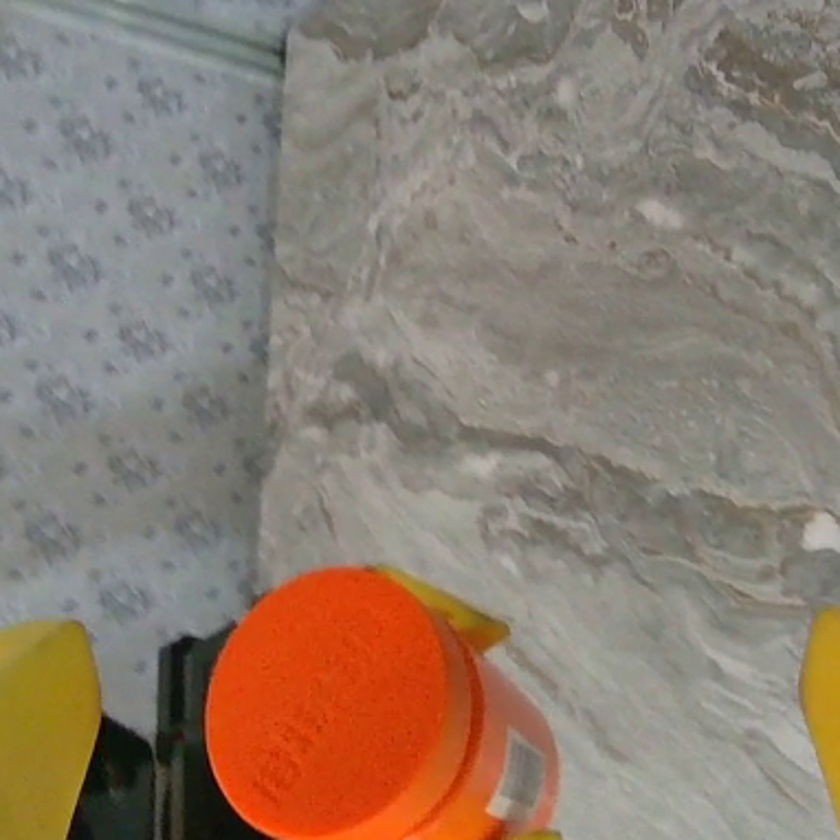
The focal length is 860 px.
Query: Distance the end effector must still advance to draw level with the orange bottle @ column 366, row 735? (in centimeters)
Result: Approximately 4.1 cm.
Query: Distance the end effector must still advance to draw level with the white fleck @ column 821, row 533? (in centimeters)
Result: Approximately 22.7 cm.
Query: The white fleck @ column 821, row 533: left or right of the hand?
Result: Right.
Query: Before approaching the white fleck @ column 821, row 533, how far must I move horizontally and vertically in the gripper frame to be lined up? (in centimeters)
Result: 16.4 cm right, 16.5 cm down.
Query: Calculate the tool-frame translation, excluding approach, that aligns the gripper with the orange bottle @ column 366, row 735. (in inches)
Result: 0.6 in left, 2.4 in down.
